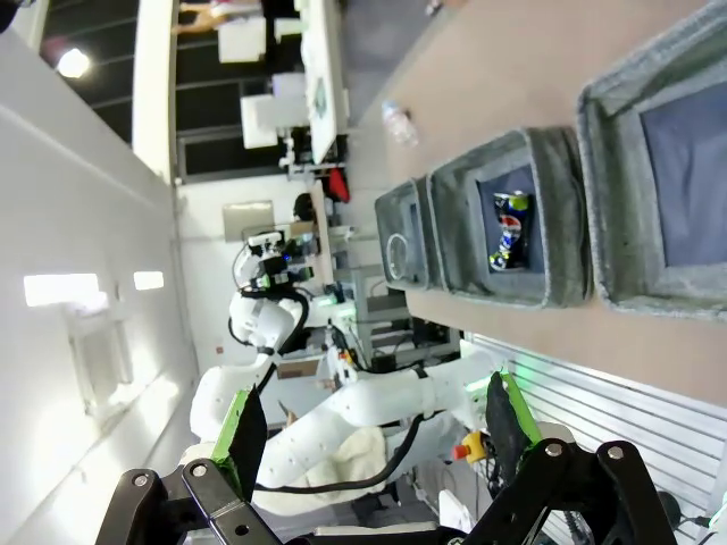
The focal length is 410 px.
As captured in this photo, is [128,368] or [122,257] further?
[122,257]

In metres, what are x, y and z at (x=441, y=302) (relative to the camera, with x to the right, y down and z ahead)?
(0.180, 0.046, 0.929)

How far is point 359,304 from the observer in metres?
2.417

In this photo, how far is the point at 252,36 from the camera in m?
4.800

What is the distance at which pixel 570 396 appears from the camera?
28.03 inches

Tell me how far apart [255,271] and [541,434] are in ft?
2.983

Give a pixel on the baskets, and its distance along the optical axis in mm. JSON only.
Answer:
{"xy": [670, 169], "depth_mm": 308}

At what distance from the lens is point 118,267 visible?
329.9 centimetres

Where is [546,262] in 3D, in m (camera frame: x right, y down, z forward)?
(0.209, -0.022, 0.437)

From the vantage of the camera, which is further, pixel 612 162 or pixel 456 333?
pixel 456 333

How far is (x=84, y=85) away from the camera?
4858 millimetres

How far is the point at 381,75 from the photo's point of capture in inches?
141.77

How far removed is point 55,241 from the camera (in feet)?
7.307

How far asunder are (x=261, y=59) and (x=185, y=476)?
21.282 ft

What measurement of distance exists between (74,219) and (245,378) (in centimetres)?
251.6

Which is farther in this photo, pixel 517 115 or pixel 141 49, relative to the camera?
pixel 141 49

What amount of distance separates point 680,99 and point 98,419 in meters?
3.150

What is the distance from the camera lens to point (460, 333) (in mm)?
2546
